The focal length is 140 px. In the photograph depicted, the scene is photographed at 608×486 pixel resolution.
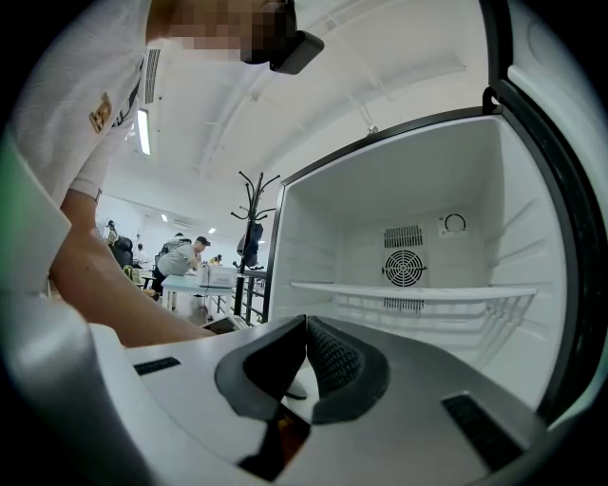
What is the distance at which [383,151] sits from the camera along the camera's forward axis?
7.03 inches

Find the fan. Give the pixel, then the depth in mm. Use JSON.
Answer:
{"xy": [404, 268], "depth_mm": 291}

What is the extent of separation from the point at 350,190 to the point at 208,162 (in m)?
4.190

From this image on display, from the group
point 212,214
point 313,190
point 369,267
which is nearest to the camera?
point 313,190

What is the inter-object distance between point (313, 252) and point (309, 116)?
293.4 centimetres

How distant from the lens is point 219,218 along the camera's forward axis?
15.250 ft

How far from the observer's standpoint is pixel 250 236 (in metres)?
0.969

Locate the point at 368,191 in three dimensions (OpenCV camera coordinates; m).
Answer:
(0.126, -0.107, 0.265)

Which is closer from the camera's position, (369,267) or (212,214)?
(369,267)

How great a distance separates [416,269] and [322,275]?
0.729 feet

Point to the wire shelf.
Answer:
(408, 291)

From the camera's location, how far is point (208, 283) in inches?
59.34

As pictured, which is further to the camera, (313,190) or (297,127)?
(297,127)

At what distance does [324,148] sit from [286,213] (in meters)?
3.193

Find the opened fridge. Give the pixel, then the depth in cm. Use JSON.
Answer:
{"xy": [361, 237], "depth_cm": 37.9}

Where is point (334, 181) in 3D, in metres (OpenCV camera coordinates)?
(0.057, -0.122, 0.262)

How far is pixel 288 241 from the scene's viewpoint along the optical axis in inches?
11.56

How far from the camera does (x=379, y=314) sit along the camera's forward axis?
292 mm

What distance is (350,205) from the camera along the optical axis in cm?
32.0

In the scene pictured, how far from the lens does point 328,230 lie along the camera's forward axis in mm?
385
